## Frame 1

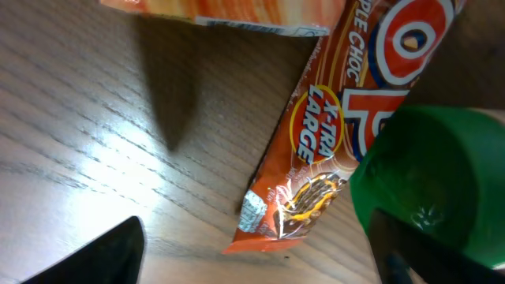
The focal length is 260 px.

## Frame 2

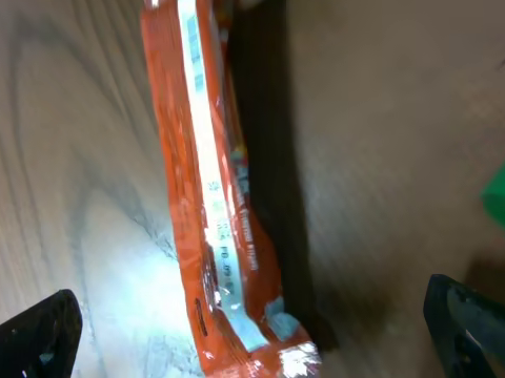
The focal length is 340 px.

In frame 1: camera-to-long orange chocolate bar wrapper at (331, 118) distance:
105 millimetres
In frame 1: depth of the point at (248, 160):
129 millimetres
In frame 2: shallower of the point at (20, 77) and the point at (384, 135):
the point at (384, 135)
